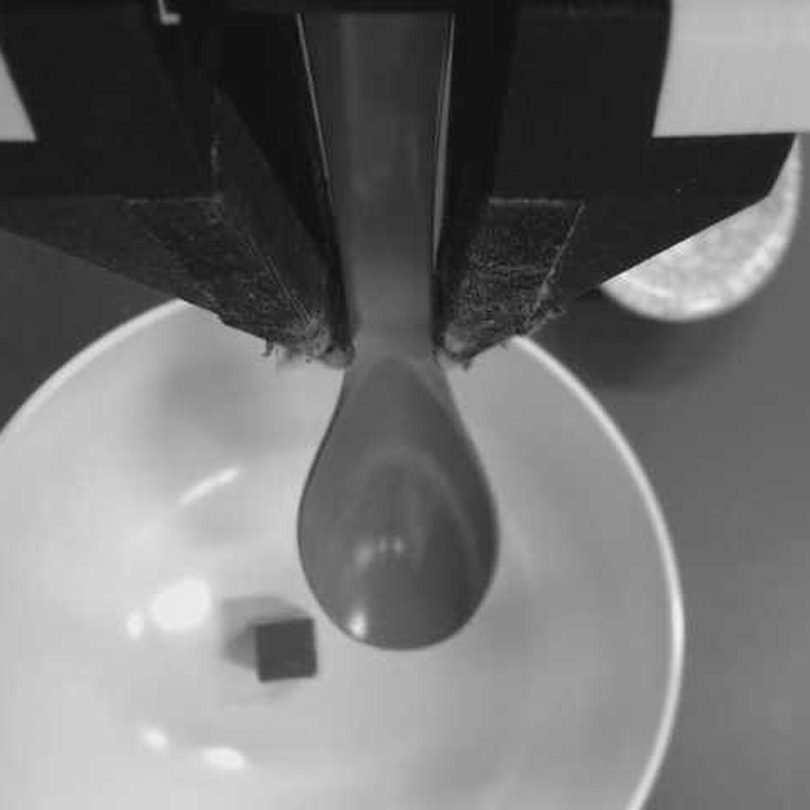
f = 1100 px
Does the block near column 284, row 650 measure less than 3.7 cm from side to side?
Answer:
Yes
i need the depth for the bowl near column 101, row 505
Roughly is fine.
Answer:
25 cm
